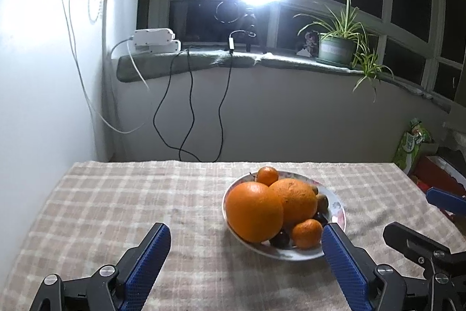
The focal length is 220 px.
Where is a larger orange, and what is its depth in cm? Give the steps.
Location: (253, 208)
Edges: (232, 189), (276, 234)
Size in the image = sqrt((276 - 232)**2 + (234 - 189)**2) = 63 px
Physical size ~ 7.1 cm
Depth = focal length * physical size / size in the image = 220 * 7.1 / 63 = 24.8 cm
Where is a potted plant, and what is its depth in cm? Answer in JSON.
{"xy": [339, 42], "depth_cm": 63.1}
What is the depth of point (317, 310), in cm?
19.8
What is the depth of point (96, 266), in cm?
21.0
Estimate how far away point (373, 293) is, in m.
0.063
